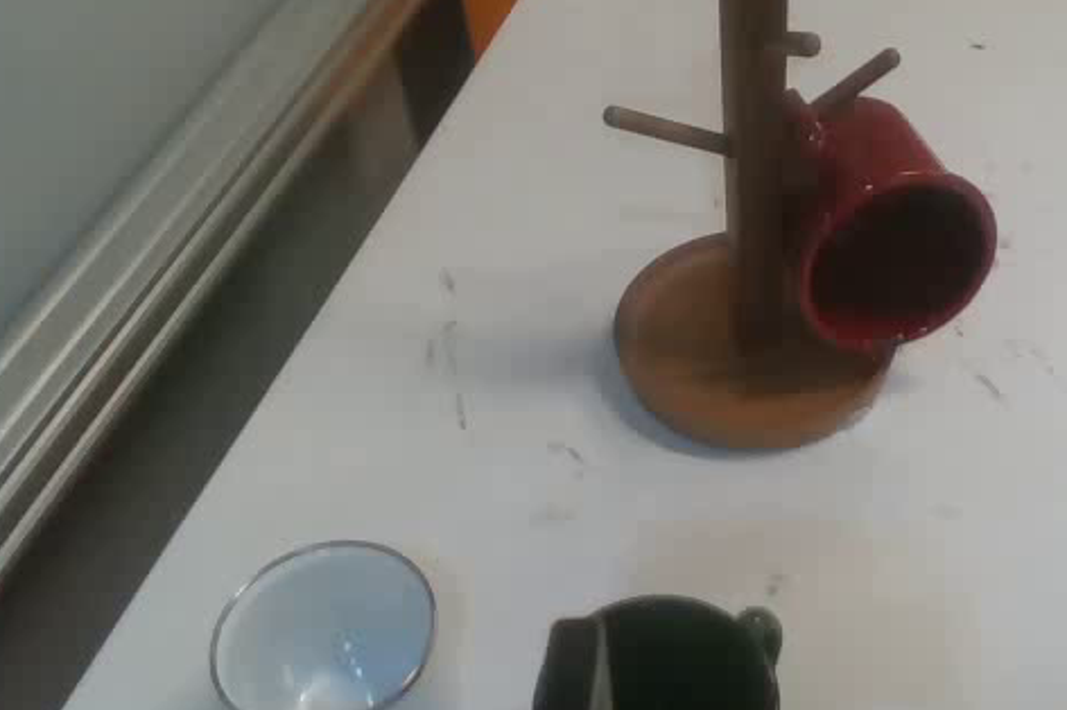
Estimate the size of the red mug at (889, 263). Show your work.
True span ≈ 11.5 cm
Edge pixels: (888, 349), (893, 110)
Span in the image = √((893 - 888)² + (349 - 110)²) = 239 px
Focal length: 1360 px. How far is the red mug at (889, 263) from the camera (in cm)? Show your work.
Depth = focal length · true span / span in the image = 1360 · 11.5 / 239 = 65.4 cm
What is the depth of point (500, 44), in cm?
92.0
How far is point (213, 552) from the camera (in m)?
0.660
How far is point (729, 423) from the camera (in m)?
0.685
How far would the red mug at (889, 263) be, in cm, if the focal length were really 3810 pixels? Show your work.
Depth = focal length · true span / span in the image = 3810 · 11.5 / 239 = 183.3 cm
